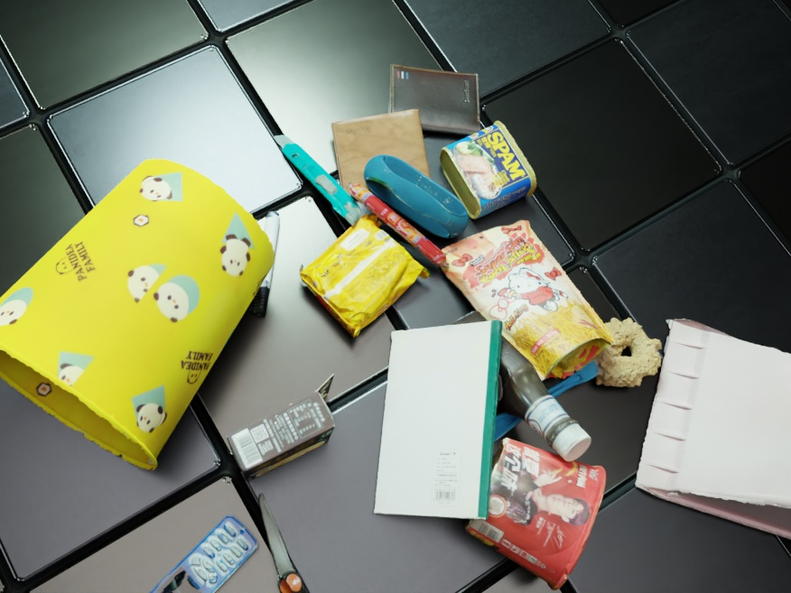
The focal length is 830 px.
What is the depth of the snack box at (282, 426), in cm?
88.0
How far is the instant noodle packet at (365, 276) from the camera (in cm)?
98.5
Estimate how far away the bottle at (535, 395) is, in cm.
90.5
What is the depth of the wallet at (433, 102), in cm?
109.0
